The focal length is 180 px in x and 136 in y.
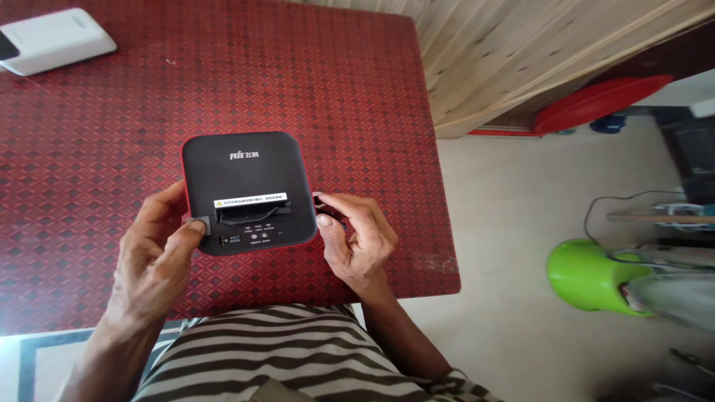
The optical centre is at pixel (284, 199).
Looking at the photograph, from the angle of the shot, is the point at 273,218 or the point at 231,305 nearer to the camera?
the point at 273,218

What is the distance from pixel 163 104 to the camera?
280 mm

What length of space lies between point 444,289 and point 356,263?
0.26 meters

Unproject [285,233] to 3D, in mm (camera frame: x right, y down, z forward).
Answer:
(1, 45, 178)

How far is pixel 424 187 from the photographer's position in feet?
1.05

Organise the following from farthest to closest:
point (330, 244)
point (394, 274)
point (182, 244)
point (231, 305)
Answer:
point (394, 274), point (231, 305), point (330, 244), point (182, 244)

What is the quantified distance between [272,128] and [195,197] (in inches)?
8.26

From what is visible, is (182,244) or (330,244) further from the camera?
(330,244)

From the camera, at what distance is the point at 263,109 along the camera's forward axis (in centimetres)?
30.1

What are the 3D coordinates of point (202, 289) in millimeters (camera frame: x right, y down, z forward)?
(-114, 167, 251)

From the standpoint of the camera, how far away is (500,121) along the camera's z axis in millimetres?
1311

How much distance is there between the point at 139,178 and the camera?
26.2 centimetres

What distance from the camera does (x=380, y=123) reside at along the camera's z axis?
1.073ft

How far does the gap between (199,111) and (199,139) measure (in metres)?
0.16

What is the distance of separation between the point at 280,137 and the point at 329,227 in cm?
13.2

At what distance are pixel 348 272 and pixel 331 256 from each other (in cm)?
3.3

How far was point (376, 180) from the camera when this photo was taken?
1.021 ft

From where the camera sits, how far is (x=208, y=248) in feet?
0.55

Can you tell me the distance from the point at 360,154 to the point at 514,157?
1885 millimetres

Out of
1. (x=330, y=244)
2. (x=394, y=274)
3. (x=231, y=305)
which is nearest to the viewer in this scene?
(x=330, y=244)

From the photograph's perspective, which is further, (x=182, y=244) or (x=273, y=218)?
(x=273, y=218)

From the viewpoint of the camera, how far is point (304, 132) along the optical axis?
0.30m

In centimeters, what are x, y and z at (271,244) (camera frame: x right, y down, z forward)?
(-1.2, 5.8, 17.3)
